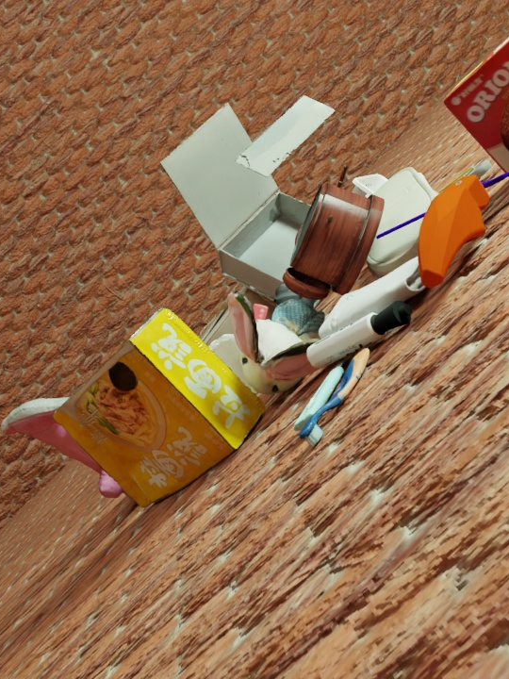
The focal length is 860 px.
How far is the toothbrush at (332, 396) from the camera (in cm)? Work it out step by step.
Edge pixels: (367, 347), (306, 440)
Physical size across the view ≈ 9.3 cm
Apparent size = sqrt((367 - 306)^2 + (440 - 347)^2) = 111 px
Distance = focal length * physical size / apparent size = 860 * 9.3 / 111 = 72.1 cm
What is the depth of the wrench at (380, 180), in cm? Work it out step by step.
Edge pixels: (367, 195), (489, 160)
Physical size across the view ≈ 16.6 cm
Apparent size = sqrt((489 - 367)^2 + (195 - 160)^2) = 127 px
Distance = focal length * physical size / apparent size = 860 * 16.6 / 127 = 112.4 cm
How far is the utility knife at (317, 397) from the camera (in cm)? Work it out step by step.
Edge pixels: (341, 364), (296, 430)
Physical size across the view ≈ 7.2 cm
Apparent size = sqrt((341 - 296)^2 + (430 - 364)^2) = 80 px
Distance = focal length * physical size / apparent size = 860 * 7.2 / 80 = 77.4 cm
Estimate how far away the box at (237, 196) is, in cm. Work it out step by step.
Edge pixels: (229, 105), (229, 278)
Physical size across the view ≈ 26.3 cm
Apparent size = 278 - 105 = 173 px
Distance = focal length * physical size / apparent size = 860 * 26.3 / 173 = 130.7 cm
